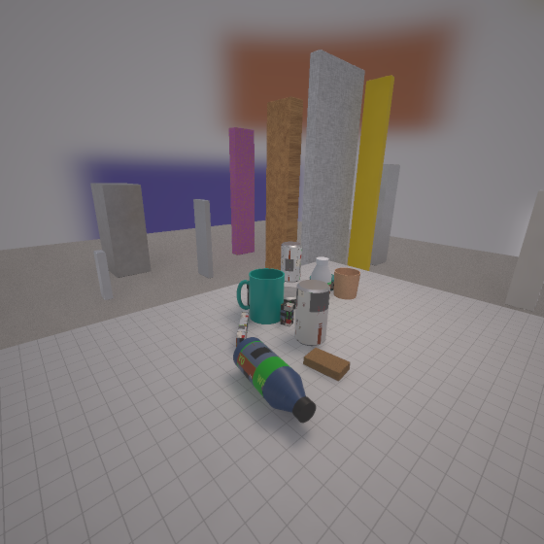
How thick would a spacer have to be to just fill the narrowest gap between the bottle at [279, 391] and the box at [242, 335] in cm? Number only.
4.4

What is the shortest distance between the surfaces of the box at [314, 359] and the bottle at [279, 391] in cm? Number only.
5.8

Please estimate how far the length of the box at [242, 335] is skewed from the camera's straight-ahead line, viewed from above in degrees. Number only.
0

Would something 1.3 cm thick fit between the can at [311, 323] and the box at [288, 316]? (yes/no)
Yes

